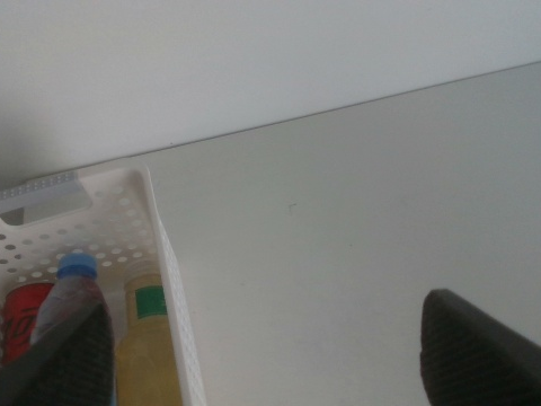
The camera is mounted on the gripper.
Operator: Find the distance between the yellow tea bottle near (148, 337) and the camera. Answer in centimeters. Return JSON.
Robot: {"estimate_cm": 40.0}
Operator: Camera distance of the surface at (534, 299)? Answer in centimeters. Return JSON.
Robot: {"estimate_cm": 43.9}
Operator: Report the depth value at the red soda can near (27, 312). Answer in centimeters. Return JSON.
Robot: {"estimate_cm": 41.8}
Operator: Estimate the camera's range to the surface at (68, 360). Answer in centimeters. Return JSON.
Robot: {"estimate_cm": 9.2}
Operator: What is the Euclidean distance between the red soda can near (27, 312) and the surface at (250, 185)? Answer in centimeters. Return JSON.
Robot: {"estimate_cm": 24.2}
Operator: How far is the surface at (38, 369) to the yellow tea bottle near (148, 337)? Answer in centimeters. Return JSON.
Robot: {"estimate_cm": 33.0}
